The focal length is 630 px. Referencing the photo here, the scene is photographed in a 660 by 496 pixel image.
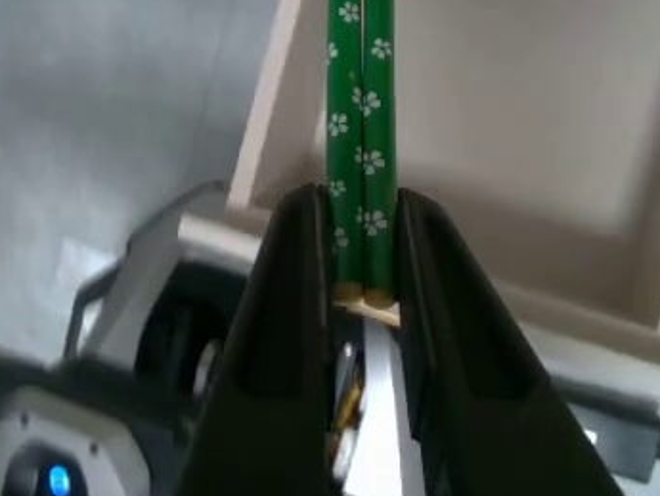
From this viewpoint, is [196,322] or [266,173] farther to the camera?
[196,322]

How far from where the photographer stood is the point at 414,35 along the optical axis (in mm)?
603

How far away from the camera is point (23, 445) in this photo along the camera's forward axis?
395mm

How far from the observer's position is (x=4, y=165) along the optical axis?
3.927ft

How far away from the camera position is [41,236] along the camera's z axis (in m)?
1.197

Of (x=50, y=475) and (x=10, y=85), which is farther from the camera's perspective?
(x=10, y=85)

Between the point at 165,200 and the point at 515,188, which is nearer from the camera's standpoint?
the point at 515,188

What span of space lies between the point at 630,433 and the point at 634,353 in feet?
1.686

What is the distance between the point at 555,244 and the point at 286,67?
0.297 metres

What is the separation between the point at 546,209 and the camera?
0.588 meters

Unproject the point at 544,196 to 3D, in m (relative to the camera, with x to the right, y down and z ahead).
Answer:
(0.198, -0.048, 0.588)

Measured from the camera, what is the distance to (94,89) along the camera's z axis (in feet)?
3.656

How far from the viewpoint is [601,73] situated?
0.563m

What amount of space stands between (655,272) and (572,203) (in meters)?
0.106

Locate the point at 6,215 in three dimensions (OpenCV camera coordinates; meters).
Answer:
(-0.637, -0.064, 1.213)

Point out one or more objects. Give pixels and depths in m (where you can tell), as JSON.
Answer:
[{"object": "chopsticks", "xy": [356, 92]}, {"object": "open drawer", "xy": [527, 92], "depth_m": 0.582}]

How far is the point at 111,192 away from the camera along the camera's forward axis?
1.133 meters

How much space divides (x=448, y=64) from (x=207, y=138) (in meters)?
0.563
